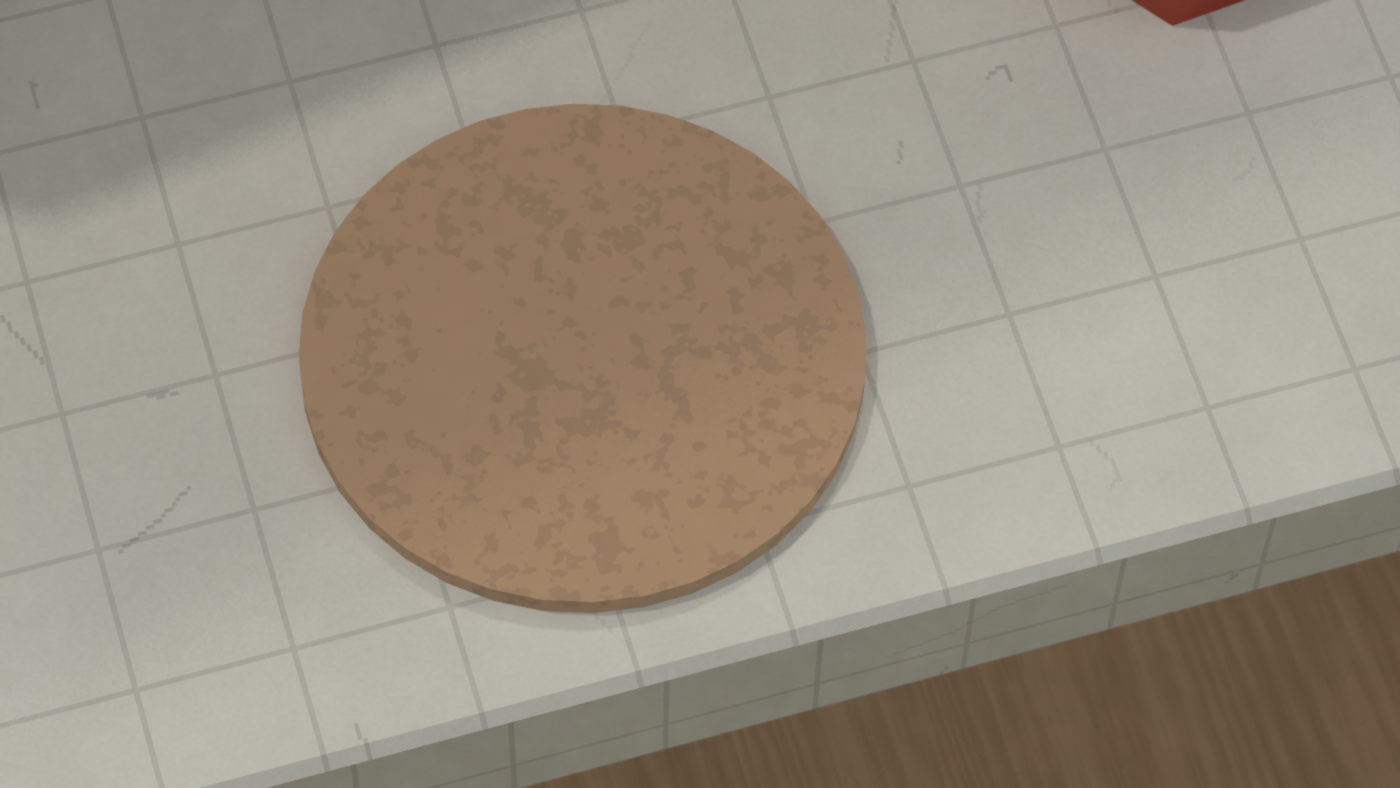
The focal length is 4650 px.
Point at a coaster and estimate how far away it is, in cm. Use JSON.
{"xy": [582, 358], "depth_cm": 73.6}
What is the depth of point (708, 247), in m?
0.746
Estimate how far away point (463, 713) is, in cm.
71.2
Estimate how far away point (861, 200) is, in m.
0.755
